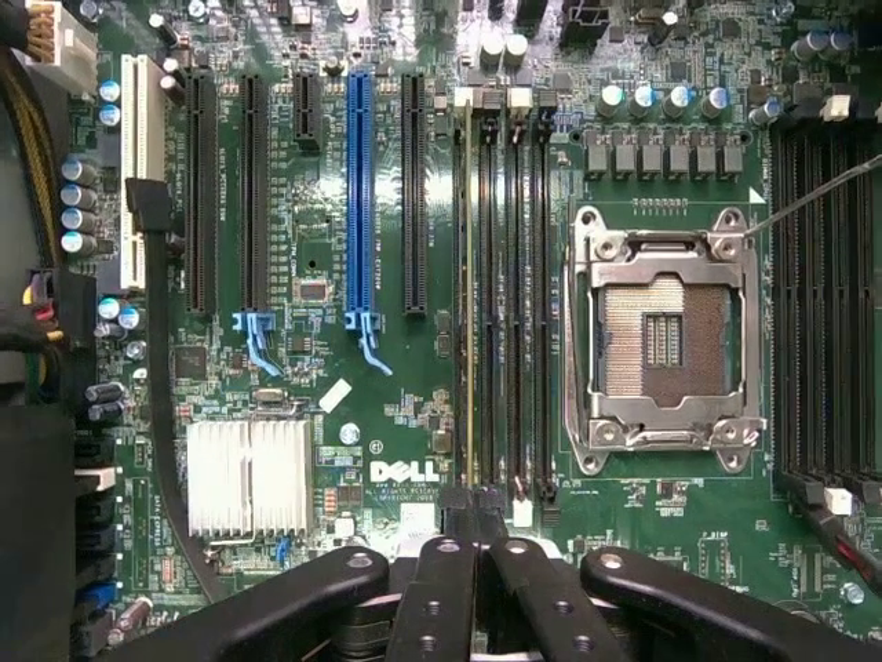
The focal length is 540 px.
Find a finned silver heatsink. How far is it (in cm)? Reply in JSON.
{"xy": [250, 468], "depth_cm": 20.0}
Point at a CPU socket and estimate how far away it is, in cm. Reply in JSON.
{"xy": [663, 345], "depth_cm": 20.7}
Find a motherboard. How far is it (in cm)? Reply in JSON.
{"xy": [470, 261], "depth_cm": 20.7}
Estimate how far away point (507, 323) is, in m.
0.207
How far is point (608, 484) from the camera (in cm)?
20.9
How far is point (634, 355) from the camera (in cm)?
20.7
